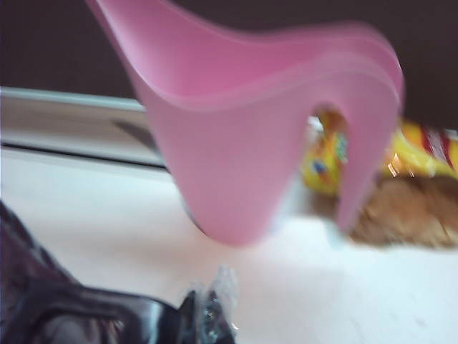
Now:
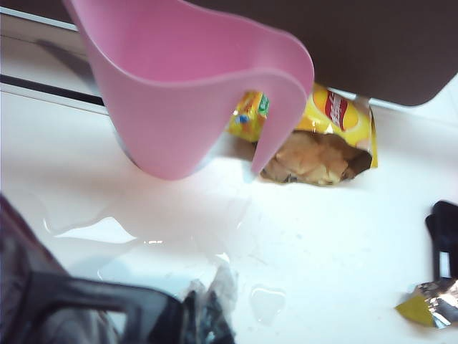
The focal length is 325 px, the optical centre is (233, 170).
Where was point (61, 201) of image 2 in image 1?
[120, 273]
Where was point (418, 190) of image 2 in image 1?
out of view
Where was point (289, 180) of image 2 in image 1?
[392, 244]
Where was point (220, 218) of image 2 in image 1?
[305, 294]
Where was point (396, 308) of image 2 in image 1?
out of view
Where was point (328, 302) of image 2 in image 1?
out of view
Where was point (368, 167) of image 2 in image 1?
out of view
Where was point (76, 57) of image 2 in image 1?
[146, 131]
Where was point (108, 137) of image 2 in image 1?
[173, 203]
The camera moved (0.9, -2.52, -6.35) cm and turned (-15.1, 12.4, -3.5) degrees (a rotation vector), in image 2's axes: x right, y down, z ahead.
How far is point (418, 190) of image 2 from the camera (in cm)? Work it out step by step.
In image 1: out of view, so can't triangulate
Estimated depth ~ 48.9 cm
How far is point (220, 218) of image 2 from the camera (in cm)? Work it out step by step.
In image 1: (305, 294)
Lens distortion: small
With the camera's turn undone = (305, 294) rotated by (15.1, -12.4, 3.5) degrees = (226, 203)
Shift in y = 203 - 218 = -15 px
Pixels from centre = 203 - 170 = 33 px
Depth = (focal length * move down - pixels from centre * move ahead) / shift = (325 * (-2.52) - 33 * (-6.35)) / (-15) = (-819 - (-209.55)) / (-15) = -609.45 / (-15) = 40.6 cm
